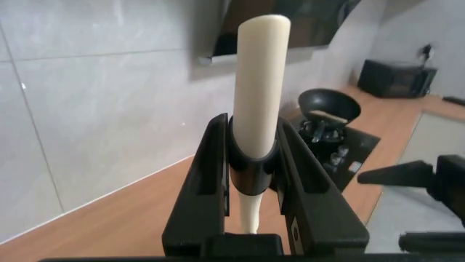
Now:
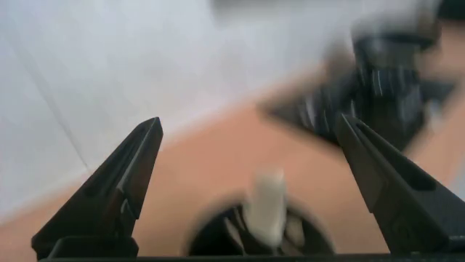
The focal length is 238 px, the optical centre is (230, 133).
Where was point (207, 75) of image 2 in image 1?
[177, 117]
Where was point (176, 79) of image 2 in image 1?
[150, 121]
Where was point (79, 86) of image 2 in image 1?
[64, 128]
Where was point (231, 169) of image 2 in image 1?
hidden
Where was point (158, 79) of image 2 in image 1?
[134, 122]
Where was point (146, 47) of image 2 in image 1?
[127, 95]
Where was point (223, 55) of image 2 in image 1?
[192, 100]
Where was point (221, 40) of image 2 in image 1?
[191, 88]
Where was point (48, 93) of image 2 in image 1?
[35, 135]
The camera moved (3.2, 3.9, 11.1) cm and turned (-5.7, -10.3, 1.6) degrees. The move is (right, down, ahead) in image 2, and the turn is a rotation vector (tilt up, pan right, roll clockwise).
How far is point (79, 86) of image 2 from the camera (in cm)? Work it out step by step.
Same point in image 1: (64, 128)
Lens distortion: small
Corrected for the turn = (64, 128) rotated by (5.7, 10.3, -1.6) degrees = (120, 109)
Shift in x = 120 − 79 = 41 px
Pixels from centre = 120 − 230 = -110 px
Depth = (focal length × move right − pixels from centre × move ahead) ÷ shift = (238 × 3.2 − (-110) × 11.1) ÷ 41 = (761.6 − (-1221)) ÷ 41 = 1982.6 ÷ 41 = 48.4 cm
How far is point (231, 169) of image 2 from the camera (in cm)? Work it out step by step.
Same point in image 1: hidden, so can't triangulate
Depth by eye ≈ 60.5 cm
